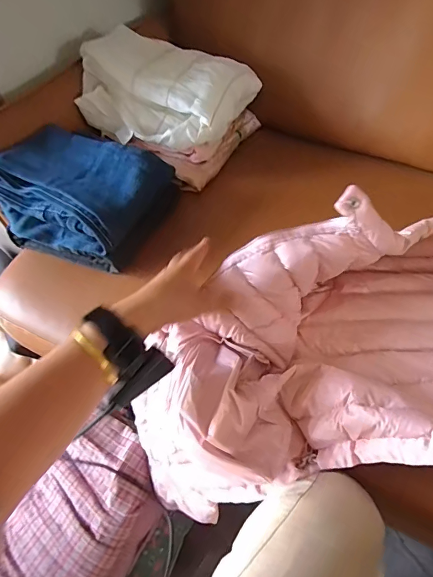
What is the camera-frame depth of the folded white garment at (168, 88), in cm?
69.1
